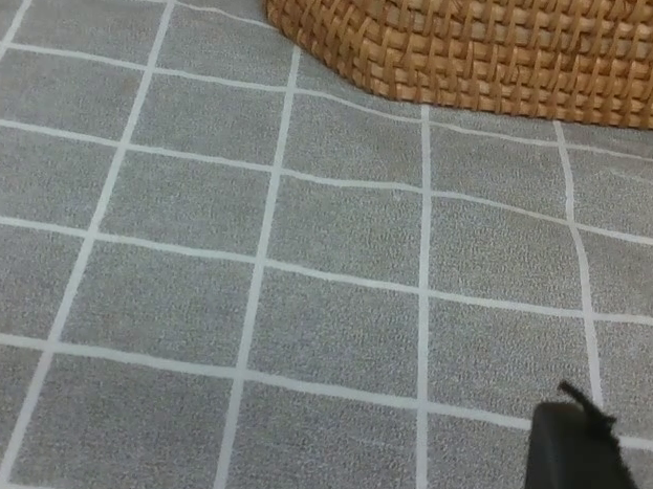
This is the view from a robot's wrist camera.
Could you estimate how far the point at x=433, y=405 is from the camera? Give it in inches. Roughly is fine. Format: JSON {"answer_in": 10}
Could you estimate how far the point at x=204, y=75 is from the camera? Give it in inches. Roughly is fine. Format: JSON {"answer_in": 13}
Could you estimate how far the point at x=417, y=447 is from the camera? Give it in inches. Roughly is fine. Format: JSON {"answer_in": 10}
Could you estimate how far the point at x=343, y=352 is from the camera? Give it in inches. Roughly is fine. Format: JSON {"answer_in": 10}
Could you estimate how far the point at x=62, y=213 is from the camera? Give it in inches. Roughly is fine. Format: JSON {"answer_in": 11}
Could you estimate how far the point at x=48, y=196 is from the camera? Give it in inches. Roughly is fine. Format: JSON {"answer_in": 11}
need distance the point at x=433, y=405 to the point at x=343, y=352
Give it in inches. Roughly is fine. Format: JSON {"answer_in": 1}
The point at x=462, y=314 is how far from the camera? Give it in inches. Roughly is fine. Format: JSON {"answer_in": 11}
